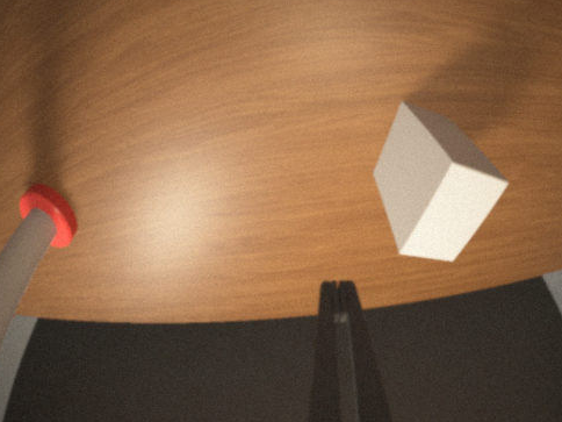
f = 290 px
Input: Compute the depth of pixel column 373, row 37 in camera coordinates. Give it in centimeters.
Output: Approximately 16.9 centimeters.
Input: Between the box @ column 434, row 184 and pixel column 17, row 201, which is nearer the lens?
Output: The box @ column 434, row 184 is closer to the camera.
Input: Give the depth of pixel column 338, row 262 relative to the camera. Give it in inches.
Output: Roughly 12.5 inches.
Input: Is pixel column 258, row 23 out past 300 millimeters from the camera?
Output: no
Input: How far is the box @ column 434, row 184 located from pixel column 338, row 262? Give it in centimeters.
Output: About 19.5 centimeters, straight-line.
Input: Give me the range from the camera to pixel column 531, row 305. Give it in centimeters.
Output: About 50.5 centimeters from the camera.
